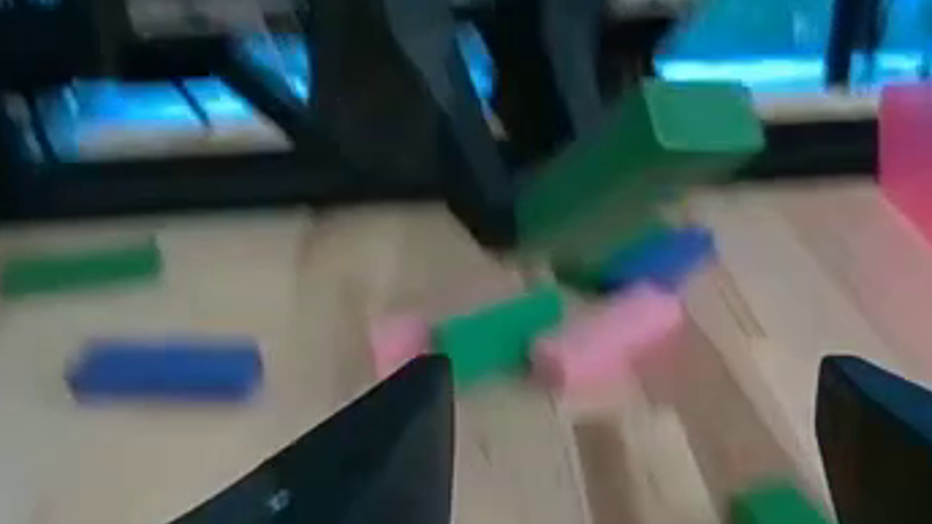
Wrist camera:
Q1. In a pixel editor, which arrow, left or right, would you hold to drag a marker placed on the small blue block @ column 126, row 370 over to the green block @ column 487, row 338?
A1. Right.

Q2. Would pushing the green block @ column 487, row 338 toward the gripper mean moving it rightward in the camera's view?
A2. Yes.

Q3. Bucketing x into two bins where bin 0 is the right half, which does the small blue block @ column 126, row 370 fall in, column 1 or column 0?
A3. Column 1.

